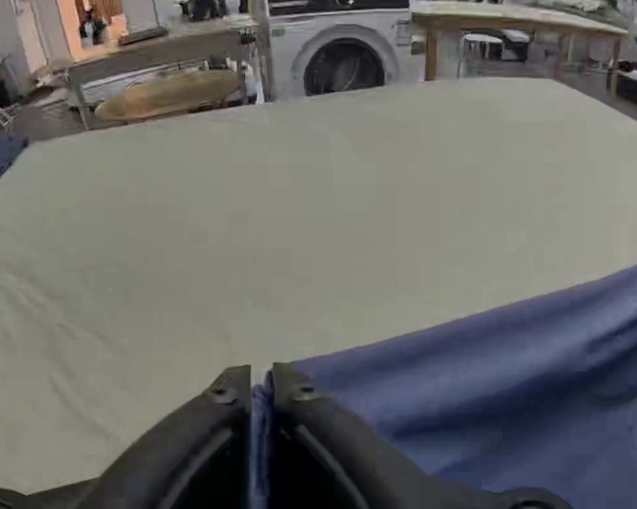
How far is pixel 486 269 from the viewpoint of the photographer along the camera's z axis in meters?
0.422

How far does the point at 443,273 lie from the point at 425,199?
0.158 meters

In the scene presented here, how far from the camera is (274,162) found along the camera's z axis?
647 millimetres

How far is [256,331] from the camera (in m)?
0.360

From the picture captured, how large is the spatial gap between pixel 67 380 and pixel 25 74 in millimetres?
6032

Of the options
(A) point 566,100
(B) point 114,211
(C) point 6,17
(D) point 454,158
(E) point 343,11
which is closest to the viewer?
(B) point 114,211

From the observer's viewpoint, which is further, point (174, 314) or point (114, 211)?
point (114, 211)

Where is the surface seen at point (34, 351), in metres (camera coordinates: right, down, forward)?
(-0.297, 0.117, 0.315)

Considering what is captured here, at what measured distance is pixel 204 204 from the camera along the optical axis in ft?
1.774

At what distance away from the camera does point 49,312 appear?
357mm

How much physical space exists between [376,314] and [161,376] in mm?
218

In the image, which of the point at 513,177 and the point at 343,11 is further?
the point at 343,11

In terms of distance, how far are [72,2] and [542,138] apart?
6.663 meters

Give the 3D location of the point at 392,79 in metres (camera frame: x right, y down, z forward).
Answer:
(0.330, -0.713, 1.426)

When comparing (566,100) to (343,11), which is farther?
(343,11)

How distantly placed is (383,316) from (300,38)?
1.210 m

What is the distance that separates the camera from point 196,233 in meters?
0.485

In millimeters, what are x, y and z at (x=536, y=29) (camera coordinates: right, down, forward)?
(1094, -1005, 1376)

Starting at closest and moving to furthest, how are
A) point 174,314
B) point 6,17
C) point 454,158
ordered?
point 174,314
point 454,158
point 6,17

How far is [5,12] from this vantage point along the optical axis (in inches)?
124.17

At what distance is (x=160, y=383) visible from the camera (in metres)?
0.309

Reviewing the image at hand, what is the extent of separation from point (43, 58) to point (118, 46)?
511.5 centimetres

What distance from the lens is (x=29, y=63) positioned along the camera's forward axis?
3.797 metres
